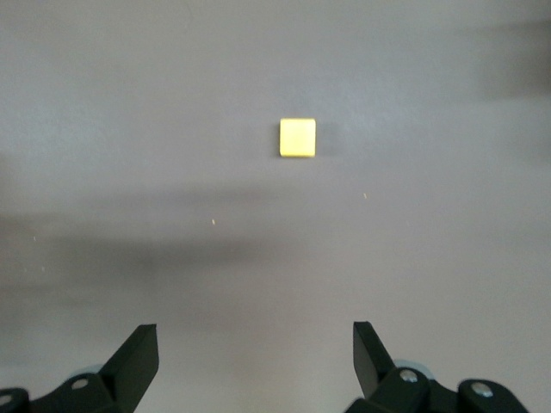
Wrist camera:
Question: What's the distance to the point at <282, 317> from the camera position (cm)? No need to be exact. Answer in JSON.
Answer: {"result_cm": 57}

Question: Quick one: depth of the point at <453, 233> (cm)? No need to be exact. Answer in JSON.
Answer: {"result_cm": 53}

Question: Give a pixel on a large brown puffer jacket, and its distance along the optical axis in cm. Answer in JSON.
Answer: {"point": null, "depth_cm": null}

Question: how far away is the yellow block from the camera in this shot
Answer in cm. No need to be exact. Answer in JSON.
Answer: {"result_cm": 47}

